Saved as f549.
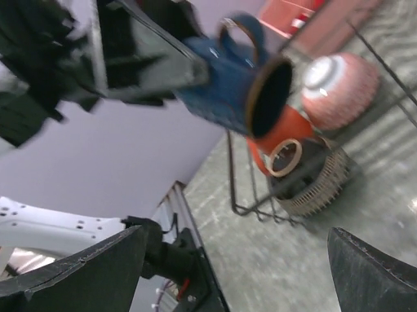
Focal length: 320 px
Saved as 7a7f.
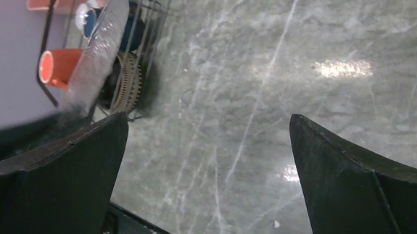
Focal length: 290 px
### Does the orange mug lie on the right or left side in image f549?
right

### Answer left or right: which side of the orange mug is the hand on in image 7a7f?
right

